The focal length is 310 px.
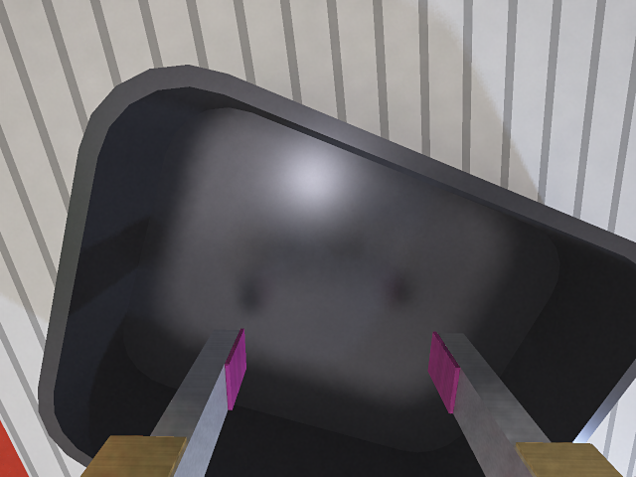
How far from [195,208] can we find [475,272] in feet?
0.523

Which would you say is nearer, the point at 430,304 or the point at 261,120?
the point at 261,120

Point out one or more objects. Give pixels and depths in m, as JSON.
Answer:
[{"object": "bin", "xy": [315, 286], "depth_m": 0.177}]

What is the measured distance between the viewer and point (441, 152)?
0.532ft

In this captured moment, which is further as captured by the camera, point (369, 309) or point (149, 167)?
point (369, 309)

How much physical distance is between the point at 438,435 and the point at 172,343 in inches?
7.27

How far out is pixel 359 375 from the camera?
19.5 centimetres

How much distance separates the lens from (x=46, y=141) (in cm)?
15.4

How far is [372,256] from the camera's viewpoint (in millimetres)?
174

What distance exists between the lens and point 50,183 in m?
0.160

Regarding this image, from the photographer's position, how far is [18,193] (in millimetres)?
161

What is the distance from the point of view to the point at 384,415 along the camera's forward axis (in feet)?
0.671

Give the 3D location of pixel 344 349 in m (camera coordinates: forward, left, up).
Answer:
(0.189, -0.016, -0.068)

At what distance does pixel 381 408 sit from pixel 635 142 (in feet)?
0.686

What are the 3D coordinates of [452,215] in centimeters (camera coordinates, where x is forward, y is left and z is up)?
(16.8, -7.3, 1.3)

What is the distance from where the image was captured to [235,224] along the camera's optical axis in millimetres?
166

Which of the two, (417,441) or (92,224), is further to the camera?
(417,441)

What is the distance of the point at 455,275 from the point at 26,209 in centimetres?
23.5
